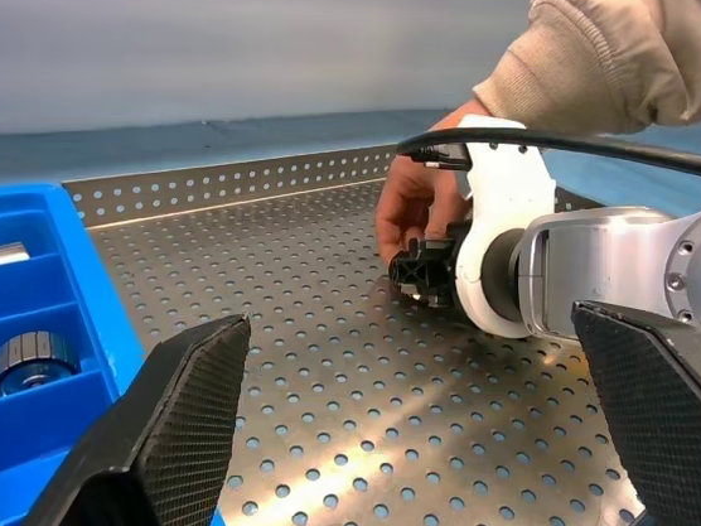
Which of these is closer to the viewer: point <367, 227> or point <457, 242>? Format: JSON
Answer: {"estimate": "point <457, 242>"}
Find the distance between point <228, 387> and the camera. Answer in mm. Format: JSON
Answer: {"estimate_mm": 93}
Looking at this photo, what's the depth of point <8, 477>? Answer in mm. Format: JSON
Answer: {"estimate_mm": 198}
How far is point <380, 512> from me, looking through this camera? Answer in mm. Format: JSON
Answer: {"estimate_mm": 210}
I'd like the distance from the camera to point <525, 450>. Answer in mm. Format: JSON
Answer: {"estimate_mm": 241}
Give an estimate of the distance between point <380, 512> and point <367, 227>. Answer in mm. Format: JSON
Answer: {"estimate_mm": 269}
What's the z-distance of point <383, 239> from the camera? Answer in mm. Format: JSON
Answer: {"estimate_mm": 349}
